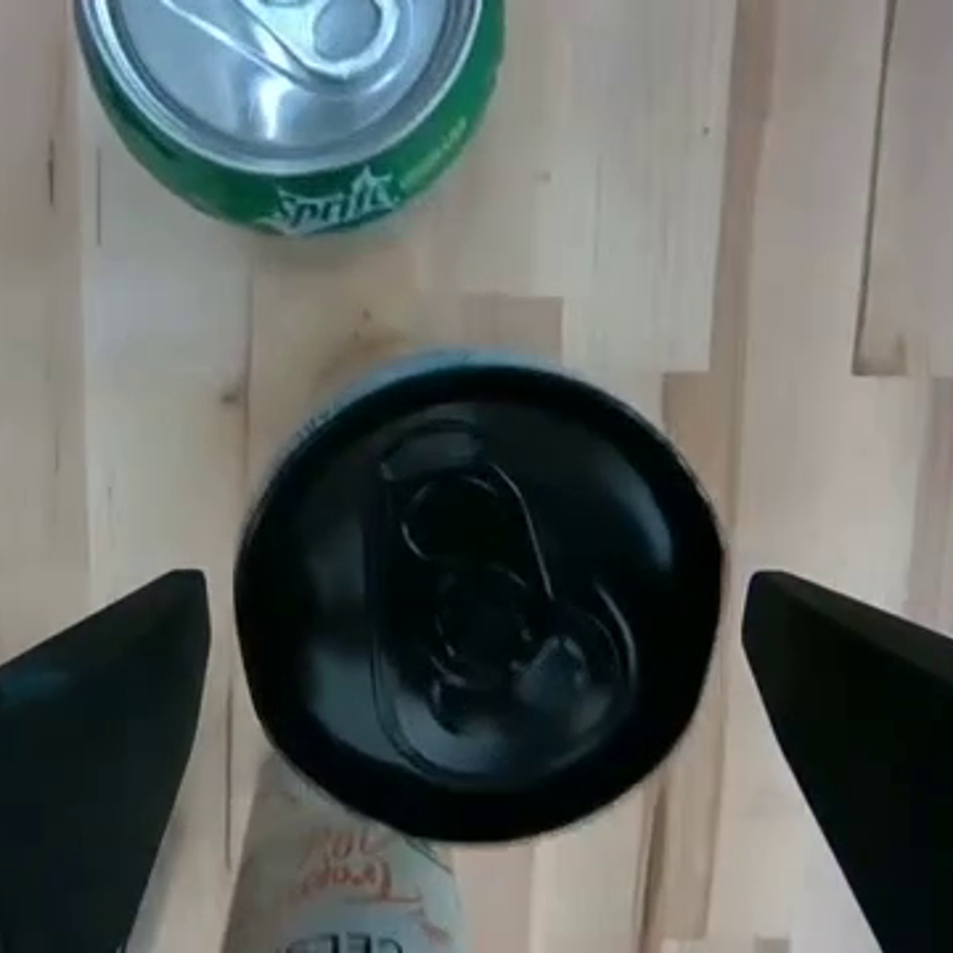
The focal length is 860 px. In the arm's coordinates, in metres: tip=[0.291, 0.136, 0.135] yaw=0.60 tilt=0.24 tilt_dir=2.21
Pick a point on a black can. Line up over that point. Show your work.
Black can: pixel (480, 565)
Going straight down, the gripper lands at: (499, 613)
Error right in the picture ≈ -0.004 m
Error up in the picture ≈ 0.010 m
Picture right, in the arm's axes = (cos(yaw), sin(yaw)) = (cos(0.60), sin(0.60)) = (0.825, 0.565)
Picture up, in the arm's axes = (-sin(yaw), cos(yaw)) = (-0.565, 0.825)
Move = error right * picture right + error up * picture up = -0.004 * (0.825, 0.565) + 0.010 * (-0.565, 0.825) = (-0.009, 0.006) m
Target = tip + move = (0.291, 0.136) + (-0.009, 0.006) = (0.282, 0.142) m
Distance to move = sqrt((-0.009)^2 + 0.006^2) = 0.011 m
Lined up before moving (within 0.02 m)? 0.011 < 0.02, so yes
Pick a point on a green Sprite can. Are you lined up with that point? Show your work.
Green Sprite can: pixel (297, 107)
Going straight down, the gripper lands at: (499, 613)
Error right in the picture ≈ -0.027 m
Error up in the picture ≈ 0.067 m
Picture right, in the arm's axes = (cos(yaw), sin(yaw)) = (cos(0.60), sin(0.60)) = (0.825, 0.565)
Picture up, in the arm's axes = (-sin(yaw), cos(yaw)) = (-0.565, 0.825)
Move = error right * picture right + error up * picture up = -0.027 * (0.825, 0.565) + 0.067 * (-0.565, 0.825) = (-0.060, 0.040) m
Target = tip + move = (0.291, 0.136) + (-0.060, 0.040) = (0.231, 0.176) m
Distance to move = sqrt((-0.060)^2 + 0.040^2) = 0.072 m
Lined up (within 0.02 m)? 0.072 >= 0.02, so no
